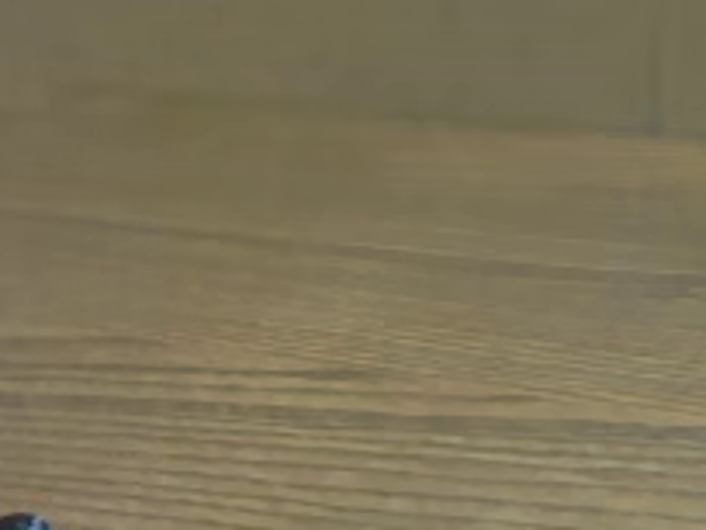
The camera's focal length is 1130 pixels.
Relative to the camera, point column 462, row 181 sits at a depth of 598 millimetres.
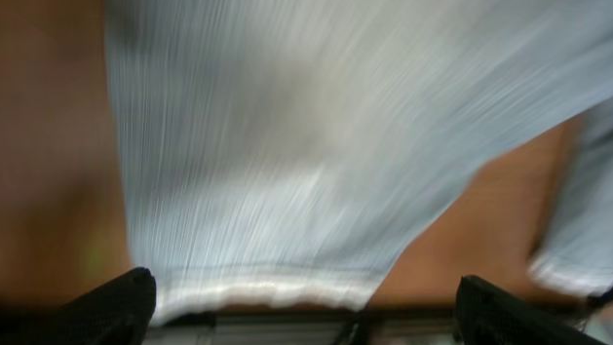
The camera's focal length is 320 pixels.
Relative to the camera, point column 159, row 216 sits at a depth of 196 millimetres.
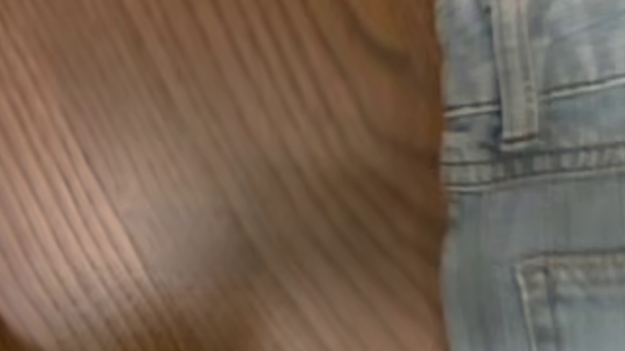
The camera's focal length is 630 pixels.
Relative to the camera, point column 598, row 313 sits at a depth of 201 millimetres.
